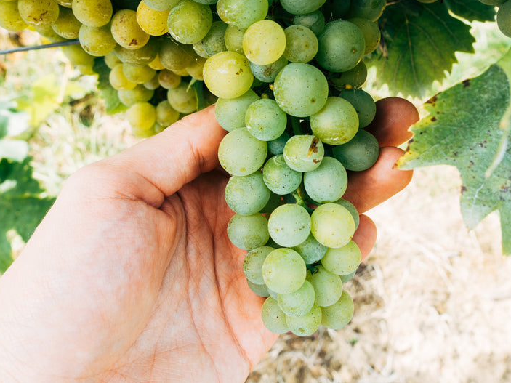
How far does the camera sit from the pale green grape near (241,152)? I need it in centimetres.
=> 18.8 cm
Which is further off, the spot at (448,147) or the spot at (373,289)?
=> the spot at (373,289)
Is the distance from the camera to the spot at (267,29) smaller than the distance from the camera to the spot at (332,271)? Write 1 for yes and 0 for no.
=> 1
